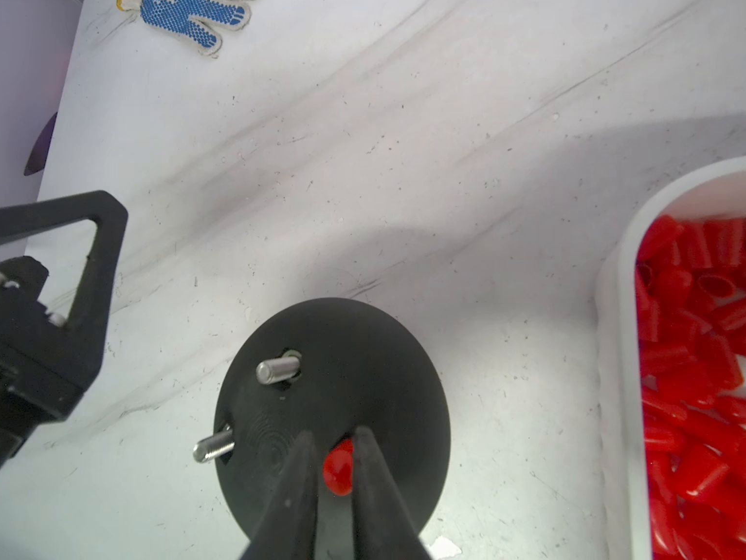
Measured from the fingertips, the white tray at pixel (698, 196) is 0.189 m away.
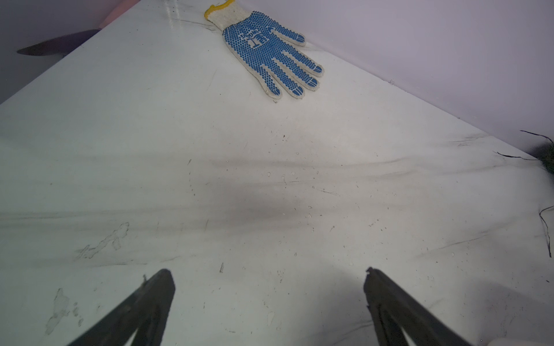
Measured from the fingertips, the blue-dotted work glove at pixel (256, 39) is 0.364 m away.
